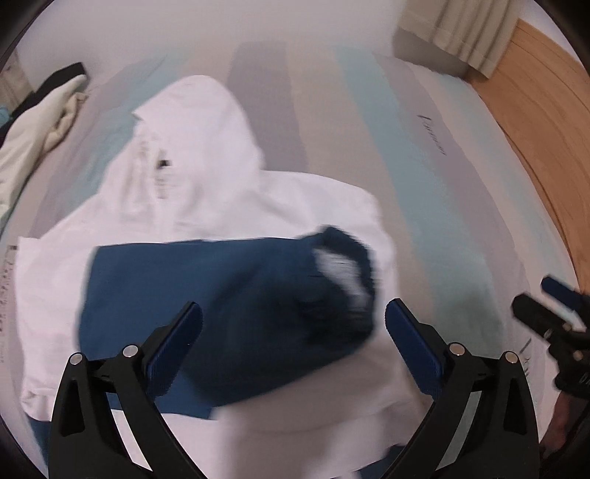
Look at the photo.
Is the bed sheet seen at (368,129) in front of the white hoodie seen at (207,177), as seen from the camera? True or false? False
Work out how far the bed sheet seen at (368,129) is from the white hoodie seen at (207,177). I need it in cm. Use a full sentence. As the crow flies, the bed sheet seen at (368,129) to the white hoodie seen at (207,177) is 31.4 centimetres.
Okay, the spot at (111,226) versus the spot at (395,327): which one's closer to the camera? Use a full sentence. Measured from the camera, the closer of the spot at (111,226) and the spot at (395,327) is the spot at (395,327).
how far the spot at (376,117) from the spot at (124,128)
I need it in cm. Use a full sentence. Going straight from the spot at (376,117) to the spot at (124,128) covers 54.4 centimetres.
Using depth, how far is the spot at (335,413) from the spot at (481,248) in cm? Use a full sentence. The spot at (335,413) and the spot at (481,248) sit about 33.1 centimetres from each other.
